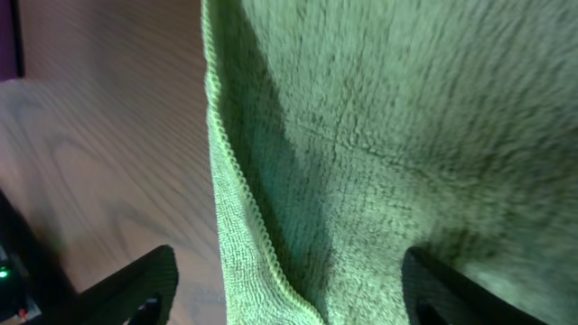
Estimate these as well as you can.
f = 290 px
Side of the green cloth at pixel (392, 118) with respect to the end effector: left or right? Right, no doubt.
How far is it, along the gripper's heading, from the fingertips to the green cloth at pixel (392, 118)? Approx. 0.5in.
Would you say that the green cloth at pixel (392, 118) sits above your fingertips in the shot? Yes.
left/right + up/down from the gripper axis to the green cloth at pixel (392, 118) The gripper should go 1.2in right and 1.8in up.
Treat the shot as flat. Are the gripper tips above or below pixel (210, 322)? In the shot, the gripper tips are above pixel (210, 322).
